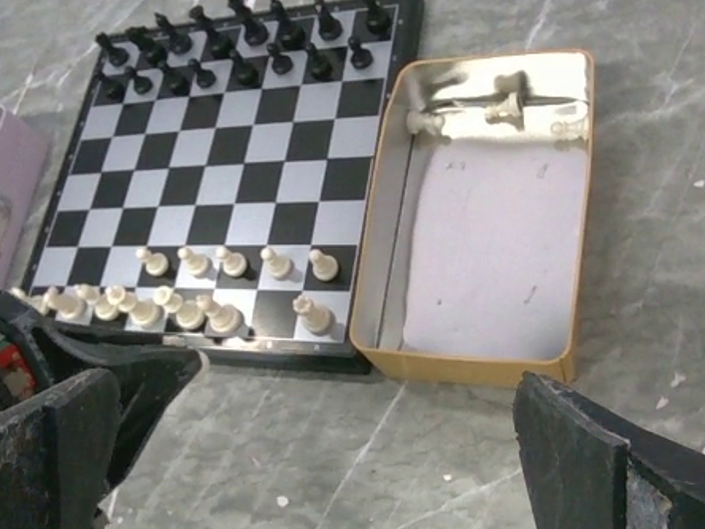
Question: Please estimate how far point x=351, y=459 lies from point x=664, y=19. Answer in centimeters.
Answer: 34.0 centimeters

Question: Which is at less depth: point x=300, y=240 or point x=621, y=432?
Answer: point x=621, y=432

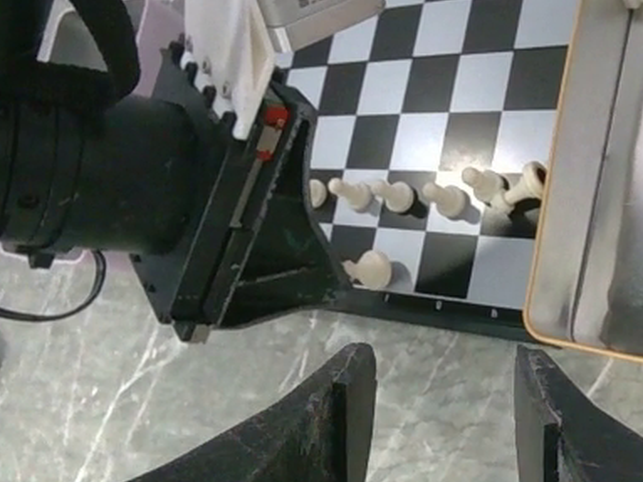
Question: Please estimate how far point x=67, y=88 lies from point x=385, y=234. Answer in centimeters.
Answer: 18.6 centimeters

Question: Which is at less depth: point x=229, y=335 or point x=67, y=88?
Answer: point x=67, y=88

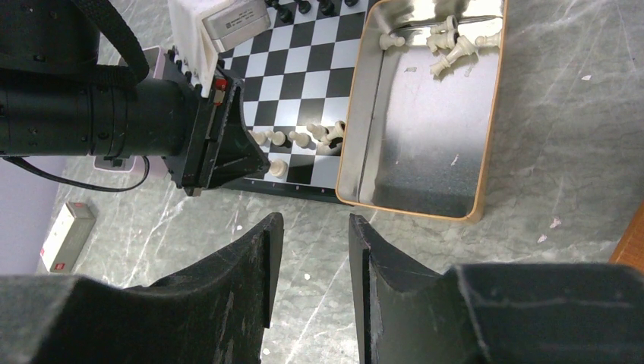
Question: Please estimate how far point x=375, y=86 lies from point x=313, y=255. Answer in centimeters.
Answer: 18.7 centimeters

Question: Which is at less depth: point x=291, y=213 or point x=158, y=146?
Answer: point x=158, y=146

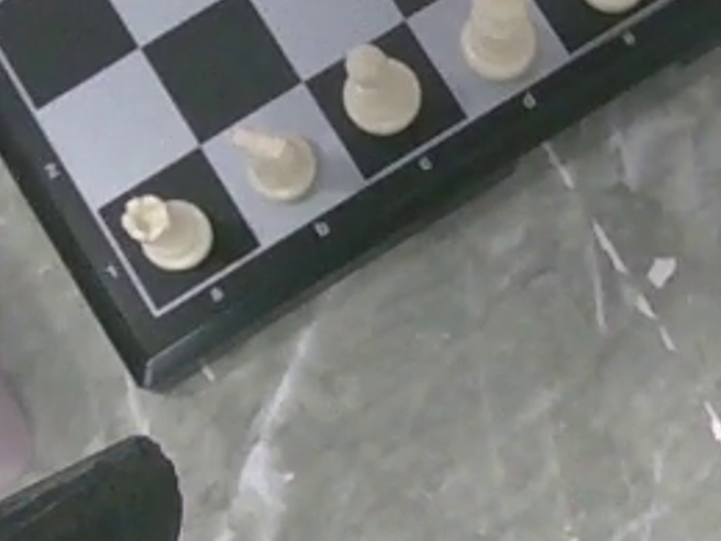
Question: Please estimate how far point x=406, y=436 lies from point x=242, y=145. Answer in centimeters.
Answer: 8.8 centimeters

